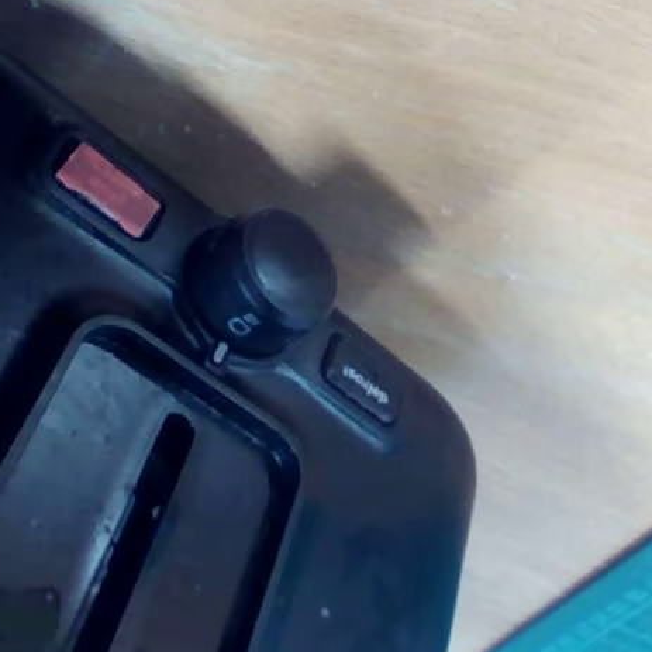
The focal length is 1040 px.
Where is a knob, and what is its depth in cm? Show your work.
Position in the image: (255, 293)
Endpoints: (201, 322), (318, 236)
Size in the image = sqrt((318 - 201)^2 + (322 - 236)^2) = 145 px
True size ≈ 3.7 cm
Depth = focal length * true size / size in the image = 1040 * 3.7 / 145 = 26.5 cm
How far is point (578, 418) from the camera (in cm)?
36.8
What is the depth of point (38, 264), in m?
0.237
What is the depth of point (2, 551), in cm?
20.7
